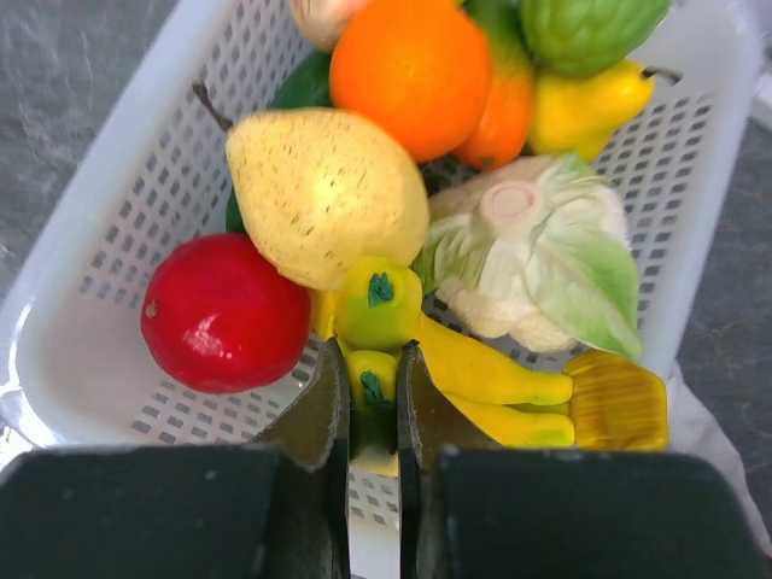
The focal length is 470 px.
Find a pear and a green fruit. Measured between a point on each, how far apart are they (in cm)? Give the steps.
Pear: at (331, 193), depth ≈ 17.0 cm
Green fruit: at (577, 36), depth ≈ 23.4 cm
Offset across the image ≈ 14.8 cm
Depth offset = 23.4 - 17.0 = 6.4 cm
Total distance = sqrt(offset across the image^2 + depth offset^2) = sqrt(14.8^2 + 6.4^2) = 16.1 cm
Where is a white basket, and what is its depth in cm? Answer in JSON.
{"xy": [81, 382], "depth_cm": 16.7}
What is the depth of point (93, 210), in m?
0.159
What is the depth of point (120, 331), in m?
0.196
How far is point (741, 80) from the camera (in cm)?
26.0
